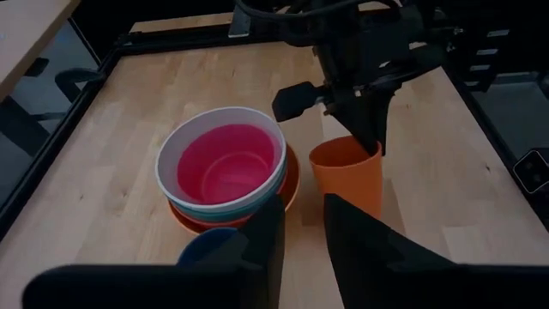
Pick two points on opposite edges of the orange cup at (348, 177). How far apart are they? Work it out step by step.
Physical size ≈ 7.2 cm
Edges: (315, 177), (382, 177)
Size in pixels = 382 - 315 = 67 px
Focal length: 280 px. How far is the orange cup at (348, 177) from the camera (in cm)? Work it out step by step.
Distance from the camera = focal length × physical size / size in pixels = 280 × 7.2 / 67 = 30.1 cm
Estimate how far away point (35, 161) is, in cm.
47.8
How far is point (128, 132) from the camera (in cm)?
52.2
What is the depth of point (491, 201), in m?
0.362
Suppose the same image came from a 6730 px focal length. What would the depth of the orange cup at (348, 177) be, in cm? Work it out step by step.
Distance from the camera = focal length × physical size / size in pixels = 6730 × 7.2 / 67 = 723.2 cm
